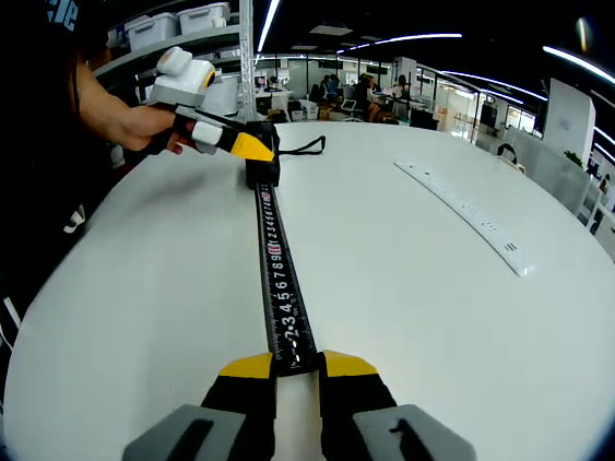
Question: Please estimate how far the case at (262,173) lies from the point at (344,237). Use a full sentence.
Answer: The actual distance between the case at (262,173) and the point at (344,237) is close to 13.8 cm.

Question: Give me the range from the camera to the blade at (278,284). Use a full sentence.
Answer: The blade at (278,284) appears at a camera distance of 15.8 cm.

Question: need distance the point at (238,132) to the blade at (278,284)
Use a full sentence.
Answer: The Euclidean distance from the point at (238,132) to the blade at (278,284) measures 17.9 cm.

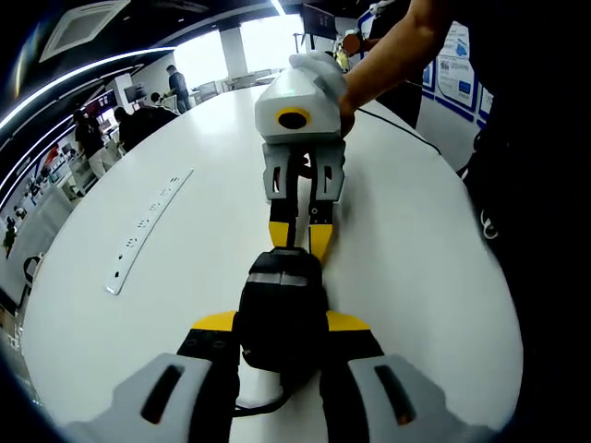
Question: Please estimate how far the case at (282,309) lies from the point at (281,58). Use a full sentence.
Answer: The actual distance between the case at (282,309) and the point at (281,58) is close to 551.7 cm.

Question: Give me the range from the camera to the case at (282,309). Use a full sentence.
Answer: The case at (282,309) appears at a camera distance of 8.5 cm.

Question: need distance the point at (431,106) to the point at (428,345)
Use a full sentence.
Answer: The Euclidean distance from the point at (431,106) to the point at (428,345) measures 214.3 cm.

